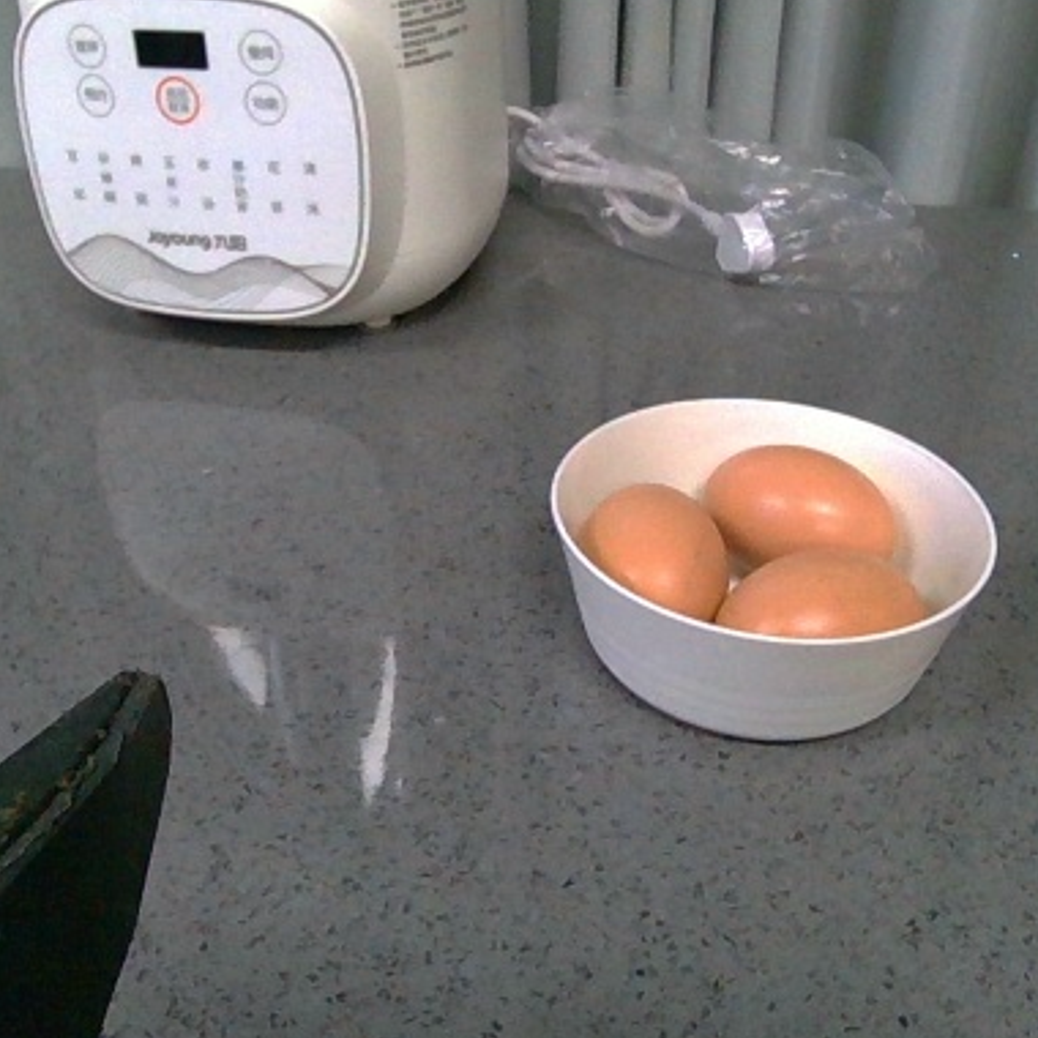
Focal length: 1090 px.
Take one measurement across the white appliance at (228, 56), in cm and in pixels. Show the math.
Actual span ≈ 20.3 cm
Edges: (16, 60), (500, 52)
Span in pixels = √((500 - 16)² + (60 - 52)²) = 484 px
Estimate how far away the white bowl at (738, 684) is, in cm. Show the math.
Actual span ≈ 10.8 cm
Edges: (569, 569), (990, 569)
Span in pixels = 990 - 569 = 421 px
Depth = focal length × actual span / span in pixels = 1090 × 10.8 / 421 = 28.0 cm
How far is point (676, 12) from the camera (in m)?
0.642
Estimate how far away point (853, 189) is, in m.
0.550
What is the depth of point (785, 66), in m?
0.656
